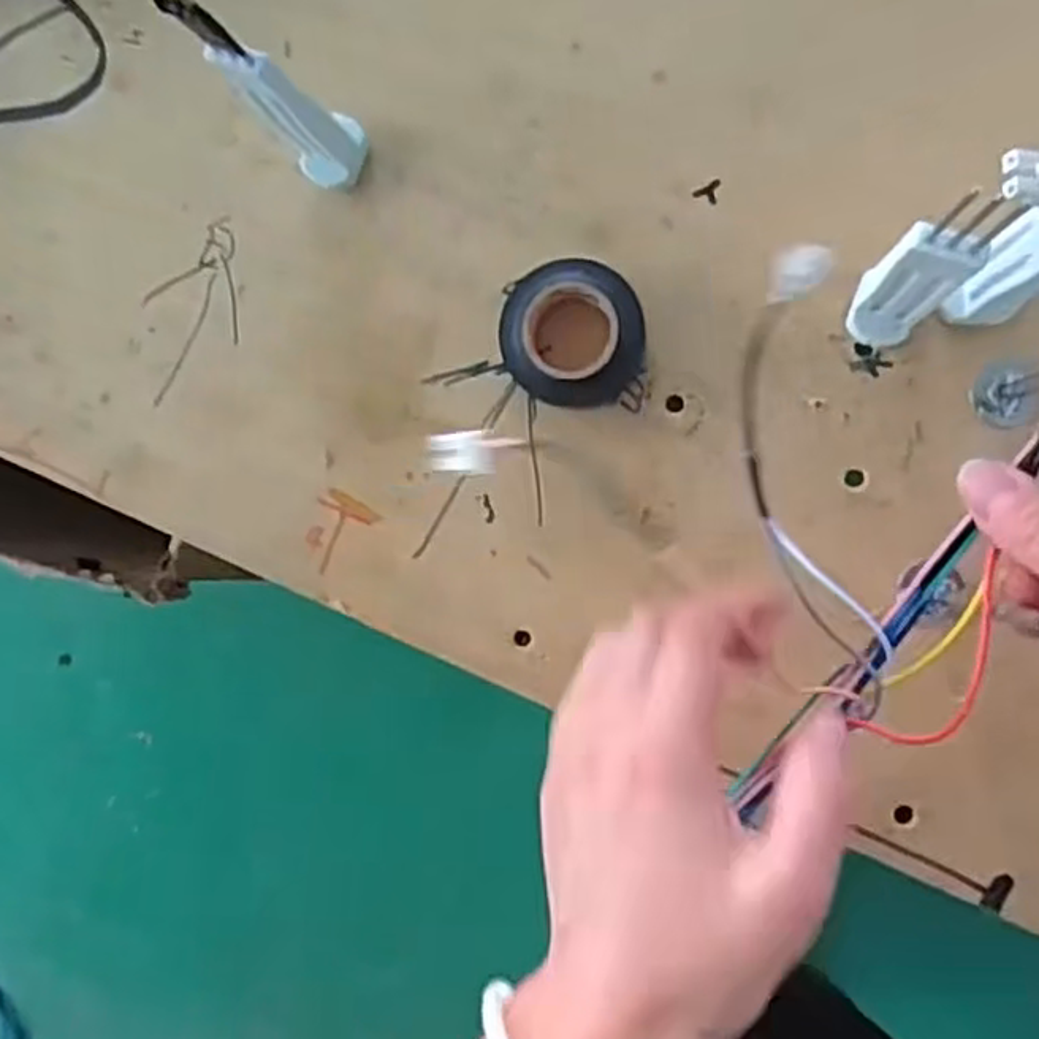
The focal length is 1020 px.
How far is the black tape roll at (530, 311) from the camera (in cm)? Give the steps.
Edge pixels: (573, 257), (573, 408)
Actual size ≈ 6.0 cm
Size in the image = 408 − 257 = 151 px
Distance from the camera = focal length × actual size / size in the image = 1020 × 6.0 / 151 = 40.5 cm
